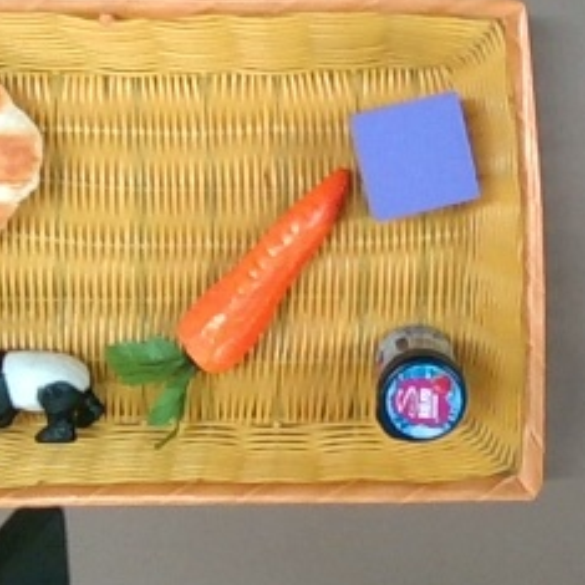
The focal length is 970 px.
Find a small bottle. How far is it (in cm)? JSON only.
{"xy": [421, 394], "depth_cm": 51.3}
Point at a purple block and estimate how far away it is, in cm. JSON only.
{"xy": [416, 168], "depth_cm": 52.9}
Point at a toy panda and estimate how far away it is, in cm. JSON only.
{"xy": [51, 382], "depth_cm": 55.3}
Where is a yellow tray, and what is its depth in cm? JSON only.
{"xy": [190, 113], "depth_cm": 58.3}
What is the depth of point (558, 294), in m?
0.61
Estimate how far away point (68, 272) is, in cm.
58.2
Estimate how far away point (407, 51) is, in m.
0.57
